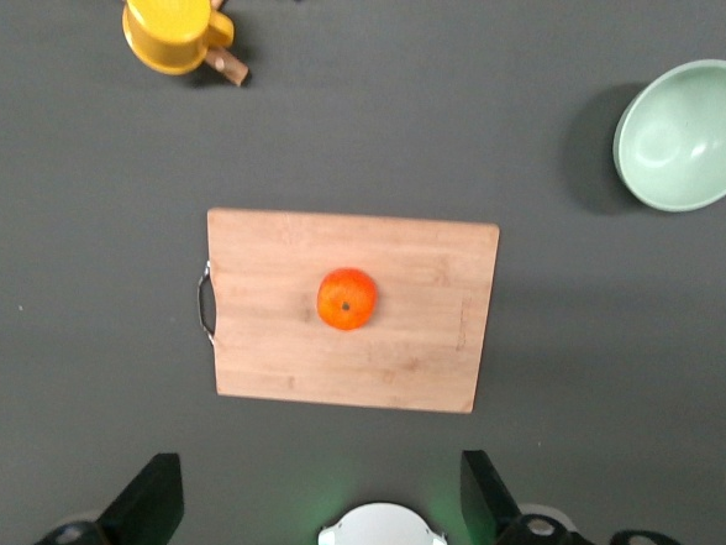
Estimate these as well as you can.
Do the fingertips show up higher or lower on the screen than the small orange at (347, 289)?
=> Lower
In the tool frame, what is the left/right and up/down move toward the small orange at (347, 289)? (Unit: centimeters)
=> Right: 0.4 centimeters; up: 4.4 centimeters
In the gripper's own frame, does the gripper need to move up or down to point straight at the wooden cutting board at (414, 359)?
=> Down
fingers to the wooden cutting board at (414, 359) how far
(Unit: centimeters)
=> Approx. 43.2 centimeters
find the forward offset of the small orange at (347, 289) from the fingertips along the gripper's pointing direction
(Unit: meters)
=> Approx. 0.352 meters
